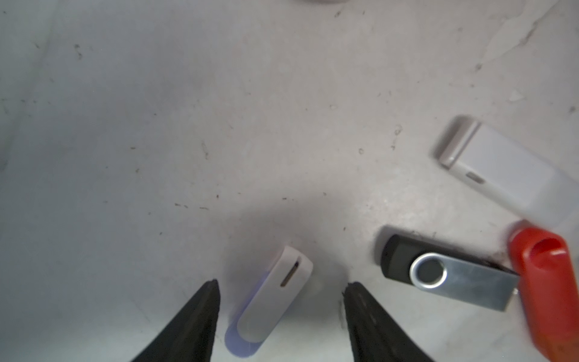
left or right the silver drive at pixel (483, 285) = right
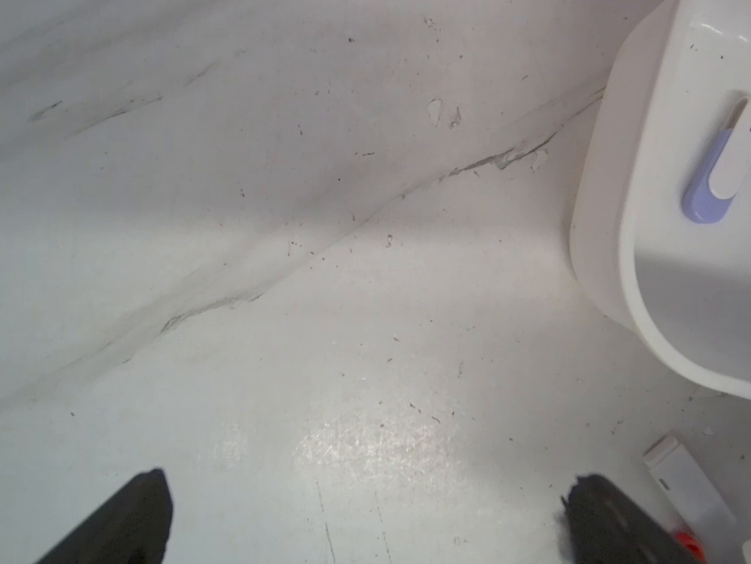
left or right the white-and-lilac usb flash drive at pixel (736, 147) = right
